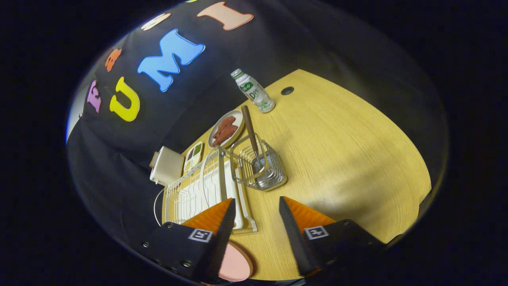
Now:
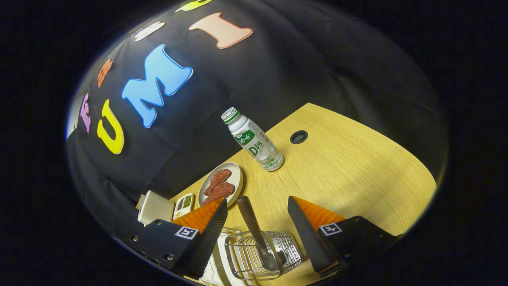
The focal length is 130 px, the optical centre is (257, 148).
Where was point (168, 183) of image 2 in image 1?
[179, 138]
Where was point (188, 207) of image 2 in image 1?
[198, 154]
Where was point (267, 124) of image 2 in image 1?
[263, 81]
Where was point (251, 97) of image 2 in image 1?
[251, 64]
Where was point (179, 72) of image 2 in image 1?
[194, 47]
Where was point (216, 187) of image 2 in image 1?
[223, 130]
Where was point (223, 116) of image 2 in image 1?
[232, 74]
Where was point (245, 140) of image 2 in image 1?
[246, 88]
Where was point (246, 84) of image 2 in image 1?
[248, 54]
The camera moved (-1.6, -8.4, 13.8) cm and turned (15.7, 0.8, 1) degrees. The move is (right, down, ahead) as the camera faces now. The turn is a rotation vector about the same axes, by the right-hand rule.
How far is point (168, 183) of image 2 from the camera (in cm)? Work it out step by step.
In image 1: (179, 138)
Lens distortion: too large to triangulate
Estimated depth ≈ 55.2 cm
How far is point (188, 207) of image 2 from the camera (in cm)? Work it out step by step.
In image 1: (198, 154)
Lens distortion: too large to triangulate
Estimated depth ≈ 40.1 cm
